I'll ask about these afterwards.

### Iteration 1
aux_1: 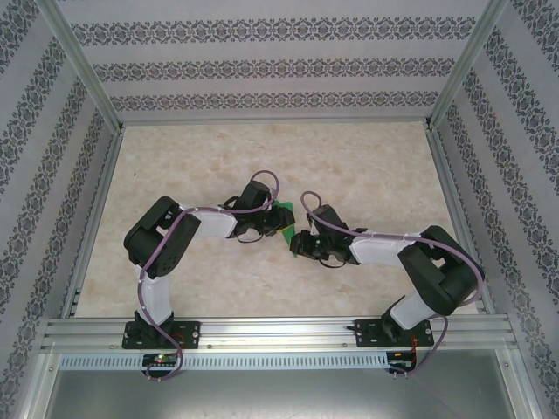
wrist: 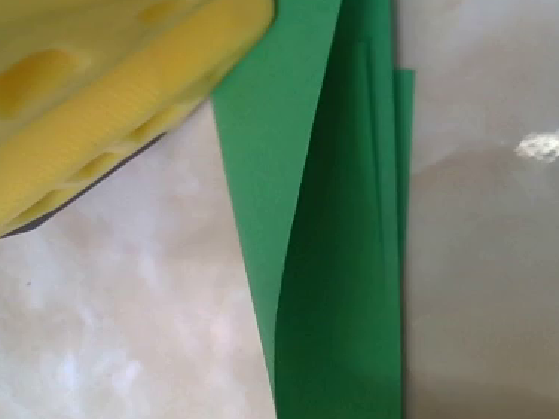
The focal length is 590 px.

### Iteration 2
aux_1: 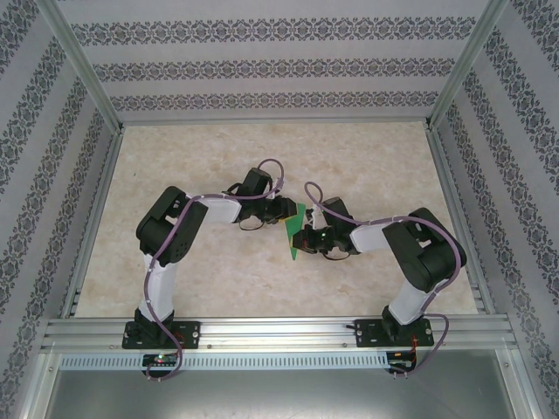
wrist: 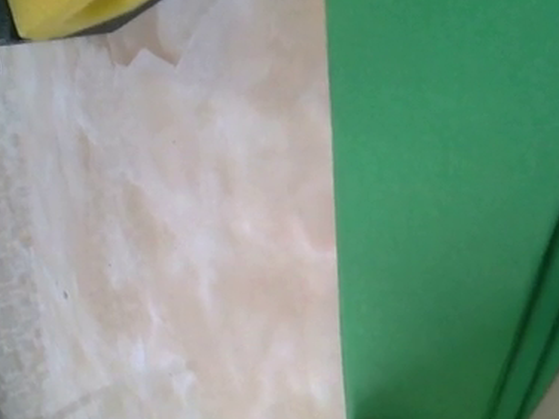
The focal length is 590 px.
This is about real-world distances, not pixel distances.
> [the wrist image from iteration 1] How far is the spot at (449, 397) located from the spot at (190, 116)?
My estimate is 7.2 cm.

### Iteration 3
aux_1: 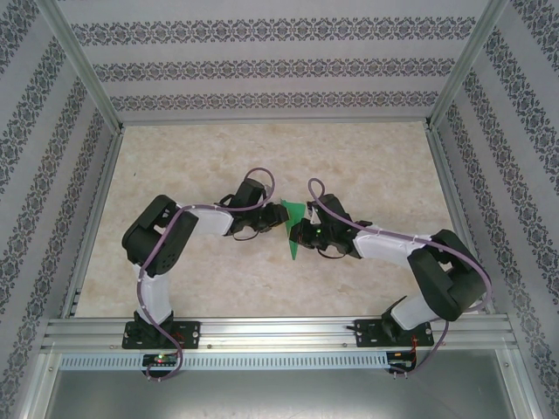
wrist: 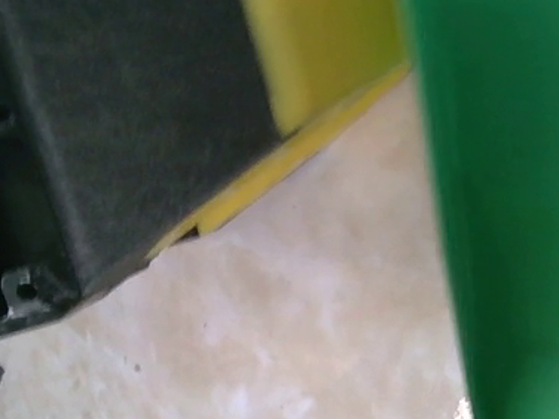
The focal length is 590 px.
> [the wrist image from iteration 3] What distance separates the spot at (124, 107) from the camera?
That's 7.2 cm.
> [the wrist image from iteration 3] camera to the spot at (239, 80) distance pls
7.4 cm or so.
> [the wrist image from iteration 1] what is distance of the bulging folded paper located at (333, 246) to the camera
9.4 cm, roughly.
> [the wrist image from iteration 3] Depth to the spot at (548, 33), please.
About 10.7 cm from the camera.
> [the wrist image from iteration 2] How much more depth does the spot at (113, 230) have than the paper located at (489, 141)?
I'd say 11.1 cm.
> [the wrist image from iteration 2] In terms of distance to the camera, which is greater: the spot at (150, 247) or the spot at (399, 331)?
The spot at (150, 247) is further.
